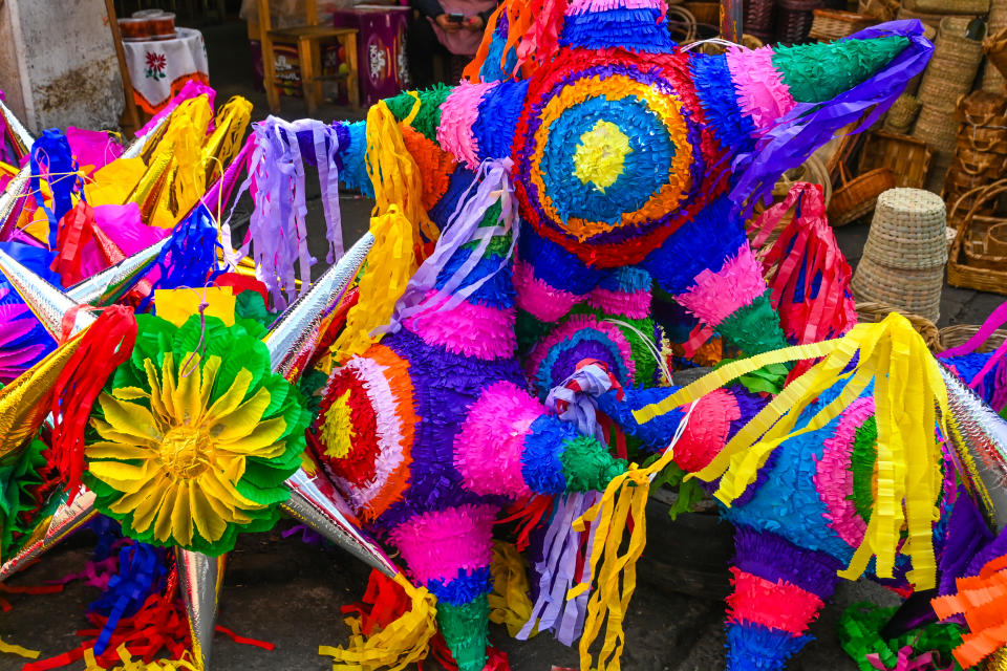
From where the picture was taken, the purple paper streamer at 830,115 is about one hundred eighty-three centimetres away.
Point 856,59 is at a depth of one hundred eighty-four centimetres.
Between the paper rosette at 194,435 and point 368,289, the one that lies farther from the camera is point 368,289.
When the silver foil cone at 313,308 and the red paper tassel at 87,387 are compared by camera distance, the farther is the silver foil cone.
From the lens, point 102,411 is about one hundred seventy-four centimetres away.
A string stretched from the paper rosette at 194,435 to the purple paper streamer at 830,115 would measure ninety-three centimetres.
The camera is separated from point 555,469 by one hundred ninety-one centimetres.
A string stretched from point 368,289 to the red paper tassel at 87,387 would measure forty-seven centimetres.
